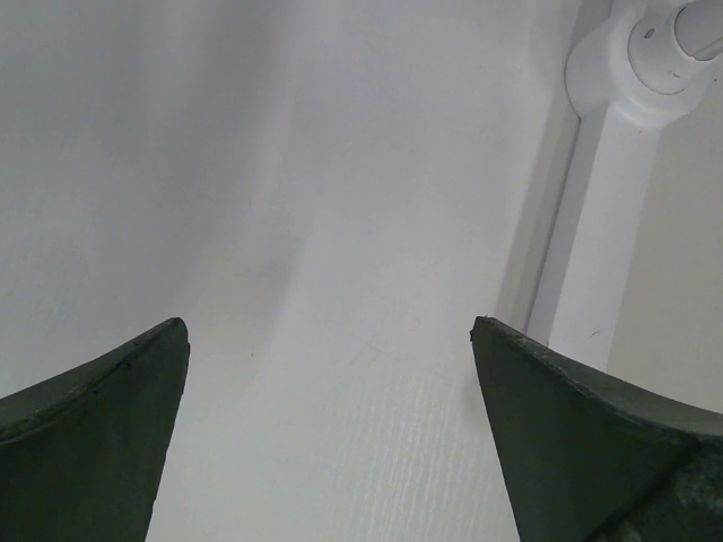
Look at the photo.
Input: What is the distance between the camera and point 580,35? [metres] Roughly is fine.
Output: 0.25
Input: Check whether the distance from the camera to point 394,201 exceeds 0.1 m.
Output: Yes
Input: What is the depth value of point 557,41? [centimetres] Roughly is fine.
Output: 25
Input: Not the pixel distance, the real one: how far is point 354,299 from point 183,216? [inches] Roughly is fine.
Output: 3
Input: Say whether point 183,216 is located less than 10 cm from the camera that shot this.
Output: No
